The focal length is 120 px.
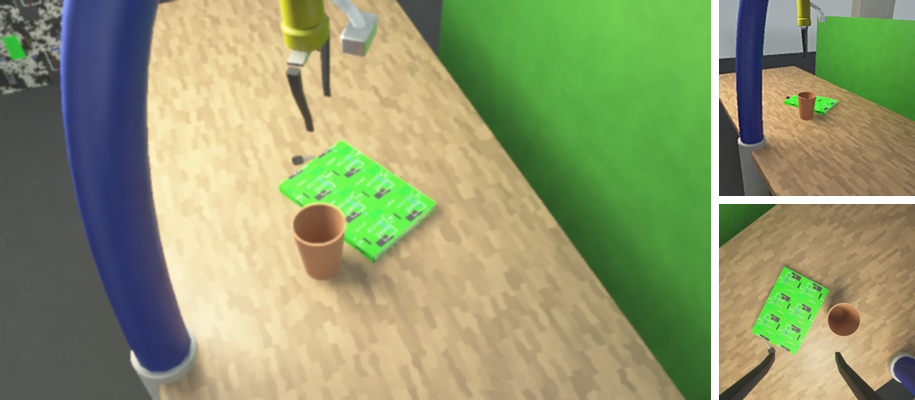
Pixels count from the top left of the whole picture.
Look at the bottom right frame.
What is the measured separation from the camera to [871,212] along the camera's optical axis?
37.2 cm

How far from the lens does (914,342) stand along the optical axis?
38.2 centimetres

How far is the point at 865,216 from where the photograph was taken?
37.3 cm

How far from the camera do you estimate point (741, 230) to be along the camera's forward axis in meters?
0.639

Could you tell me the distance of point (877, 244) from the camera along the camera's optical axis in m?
0.375

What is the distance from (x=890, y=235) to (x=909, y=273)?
0.133 m

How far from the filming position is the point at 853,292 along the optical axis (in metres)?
0.378

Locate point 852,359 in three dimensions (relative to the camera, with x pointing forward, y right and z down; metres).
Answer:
(0.384, 0.114, 0.182)

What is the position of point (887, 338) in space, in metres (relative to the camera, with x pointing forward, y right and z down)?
(0.382, 0.223, 0.117)

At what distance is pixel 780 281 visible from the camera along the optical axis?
361 millimetres

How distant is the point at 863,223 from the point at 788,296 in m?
0.321

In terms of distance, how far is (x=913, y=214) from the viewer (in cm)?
37.3

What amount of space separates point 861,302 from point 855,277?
0.083 m

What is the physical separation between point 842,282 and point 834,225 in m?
0.178

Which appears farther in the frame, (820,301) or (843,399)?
(843,399)
